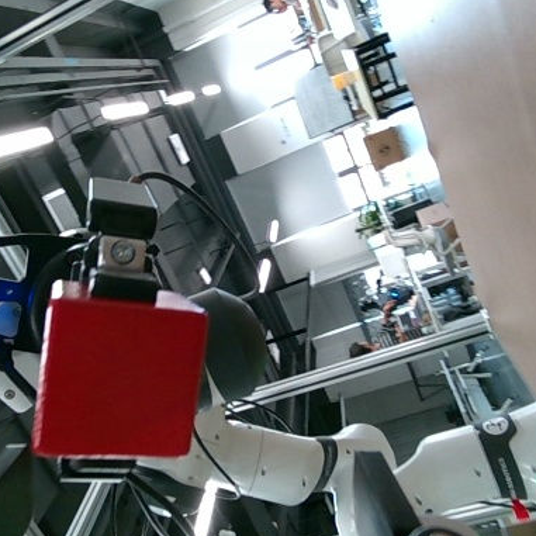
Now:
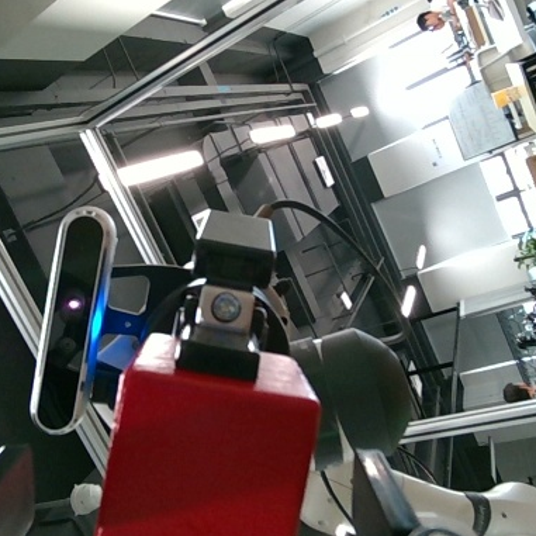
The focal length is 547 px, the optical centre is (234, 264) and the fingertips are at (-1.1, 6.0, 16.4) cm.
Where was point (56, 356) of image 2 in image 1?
out of view
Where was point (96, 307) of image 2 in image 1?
out of view
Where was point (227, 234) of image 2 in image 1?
[115, 195]
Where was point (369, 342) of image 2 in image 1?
[229, 298]
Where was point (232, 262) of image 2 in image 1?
[123, 217]
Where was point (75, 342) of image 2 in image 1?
out of view
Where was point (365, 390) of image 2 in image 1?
[227, 338]
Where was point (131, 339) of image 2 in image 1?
[12, 306]
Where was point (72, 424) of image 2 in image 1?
out of view
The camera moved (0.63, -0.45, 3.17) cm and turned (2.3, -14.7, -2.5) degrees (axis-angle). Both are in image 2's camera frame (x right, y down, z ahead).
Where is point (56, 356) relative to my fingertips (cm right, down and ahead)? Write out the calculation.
Match in image 1: out of view, so can't triangulate
Depth ≈ 22.2 cm
Right of the camera = (x − centre x) × depth ÷ focal length = (56 − 234) × 22.2 ÷ 547 = -7.2 cm
Down from the camera = (y − centre y) × depth ÷ focal length = (356 − 264) × 22.2 ÷ 547 = 3.7 cm
From the fingertips = (right, down, depth) − fingertips = (-7.2, 3.7, 22.2) − (-1.1, 6.0, 16.4) = (-6.1, -2.3, 5.8) cm
Between the fingers? no
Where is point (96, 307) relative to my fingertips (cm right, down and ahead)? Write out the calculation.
Match in image 1: out of view, so can't triangulate
Depth ≈ 22.2 cm
Right of the camera = (x − centre x) × depth ÷ focal length = (96 − 234) × 22.2 ÷ 547 = -5.6 cm
Down from the camera = (y − centre y) × depth ÷ focal length = (307 − 264) × 22.2 ÷ 547 = 1.7 cm
From the fingertips = (right, down, depth) − fingertips = (-5.6, 1.7, 22.2) − (-1.1, 6.0, 16.4) = (-4.5, -4.3, 5.8) cm
Between the fingers? no
